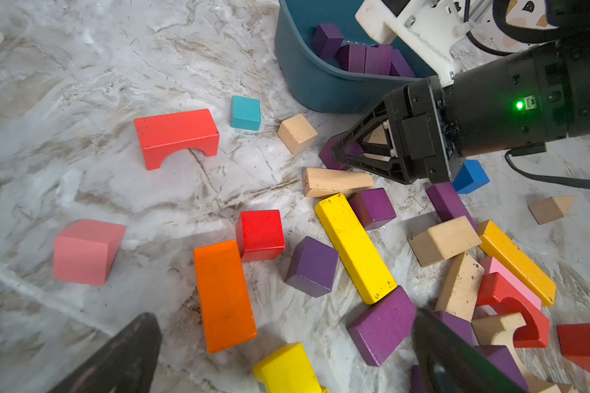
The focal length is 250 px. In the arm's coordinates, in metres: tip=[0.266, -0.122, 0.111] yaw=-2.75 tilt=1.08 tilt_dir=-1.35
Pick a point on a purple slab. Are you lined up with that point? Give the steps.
Purple slab: at (379, 330)
Where the gripper would land, going straight down: (251, 333)
Offset right in the image ≈ 0.101 m
Offset up in the image ≈ 0.005 m
Image right, in the arm's axes = (cos(yaw), sin(yaw)) = (cos(-2.75), sin(-2.75)) = (-0.924, -0.382)
Image up, in the arm's axes = (-sin(yaw), cos(yaw)) = (0.382, -0.924)
Move = offset right * image right + offset up * image up = 0.101 * (-0.924, -0.382) + 0.005 * (0.382, -0.924) = (-0.091, -0.043) m
New position = tip + move = (0.266, -0.122) + (-0.091, -0.043) = (0.175, -0.165) m
Distance to move = sqrt((-0.091)^2 + (-0.043)^2) = 0.101 m
Lined up (within 0.02 m)? 0.101 >= 0.02, so no
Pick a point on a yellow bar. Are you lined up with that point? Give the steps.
Yellow bar: at (374, 281)
Where the gripper would land, going straight down: (251, 333)
Offset right in the image ≈ 0.101 m
Offset up in the image ≈ 0.037 m
Image right, in the arm's axes = (cos(yaw), sin(yaw)) = (cos(-2.75), sin(-2.75)) = (-0.924, -0.382)
Image up, in the arm's axes = (-sin(yaw), cos(yaw)) = (0.382, -0.924)
Move = offset right * image right + offset up * image up = 0.101 * (-0.924, -0.382) + 0.037 * (0.382, -0.924) = (-0.079, -0.073) m
New position = tip + move = (0.266, -0.122) + (-0.079, -0.073) = (0.187, -0.195) m
Distance to move = sqrt((-0.079)^2 + (-0.073)^2) = 0.108 m
Lined up (within 0.02 m)? 0.108 >= 0.02, so no
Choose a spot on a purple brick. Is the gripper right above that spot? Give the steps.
Purple brick: at (311, 270)
Where the gripper would land, going straight down: (251, 333)
Offset right in the image ≈ 0.043 m
Offset up in the image ≈ 0.039 m
Image right, in the arm's axes = (cos(yaw), sin(yaw)) = (cos(-2.75), sin(-2.75)) = (-0.924, -0.382)
Image up, in the arm's axes = (-sin(yaw), cos(yaw)) = (0.382, -0.924)
Move = offset right * image right + offset up * image up = 0.043 * (-0.924, -0.382) + 0.039 * (0.382, -0.924) = (-0.025, -0.052) m
New position = tip + move = (0.266, -0.122) + (-0.025, -0.052) = (0.241, -0.174) m
Distance to move = sqrt((-0.025)^2 + (-0.052)^2) = 0.058 m
Lined up (within 0.02 m)? 0.058 >= 0.02, so no
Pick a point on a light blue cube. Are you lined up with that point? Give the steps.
Light blue cube: at (246, 108)
Where the gripper would land, going straight down: (251, 333)
Offset right in the image ≈ -0.018 m
Offset up in the image ≈ 0.182 m
Image right, in the arm's axes = (cos(yaw), sin(yaw)) = (cos(-2.75), sin(-2.75)) = (-0.924, -0.382)
Image up, in the arm's axes = (-sin(yaw), cos(yaw)) = (0.382, -0.924)
Move = offset right * image right + offset up * image up = -0.018 * (-0.924, -0.382) + 0.182 * (0.382, -0.924) = (0.086, -0.161) m
New position = tip + move = (0.266, -0.122) + (0.086, -0.161) = (0.352, -0.283) m
Distance to move = sqrt(0.086^2 + (-0.161)^2) = 0.183 m
Lined up (within 0.02 m)? 0.183 >= 0.02, so no
